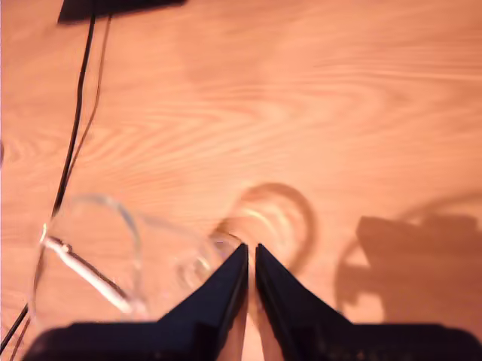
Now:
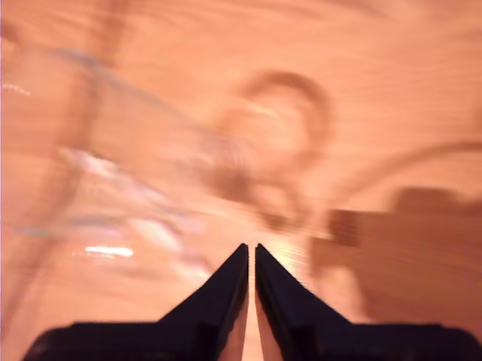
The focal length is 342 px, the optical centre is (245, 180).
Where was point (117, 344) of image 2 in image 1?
on the gripper
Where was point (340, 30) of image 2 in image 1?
[237, 128]
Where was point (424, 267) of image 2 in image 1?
hidden
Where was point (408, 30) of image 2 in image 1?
[278, 125]
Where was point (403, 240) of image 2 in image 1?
hidden
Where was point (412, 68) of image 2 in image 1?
[283, 150]
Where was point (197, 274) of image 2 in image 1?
hidden
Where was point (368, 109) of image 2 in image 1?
[258, 180]
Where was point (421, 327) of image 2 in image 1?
on the gripper
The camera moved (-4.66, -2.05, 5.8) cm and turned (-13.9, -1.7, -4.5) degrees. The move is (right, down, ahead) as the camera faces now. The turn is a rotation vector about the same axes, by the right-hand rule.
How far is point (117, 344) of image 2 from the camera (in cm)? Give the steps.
Match in image 1: it moves with the camera, so can't triangulate
Estimated depth ≈ 5.3 cm
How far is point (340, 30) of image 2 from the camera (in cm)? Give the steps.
Match in image 1: (237, 128)
Lens distortion: small
Without the rotation = (237, 128) rotated by (13.9, 1.7, 4.5) degrees = (255, 38)
Disparity in x = 255 - 340 = -85 px
Pixels from centre = 255 - 245 = 10 px
Depth = (focal length * move right - pixels from centre * move ahead) / disparity = (342 * (-4.66) - 10 * 5.8) / (-85) = (-1593.72 - 58) / (-85) = -1651.72 / (-85) = 19.4 cm
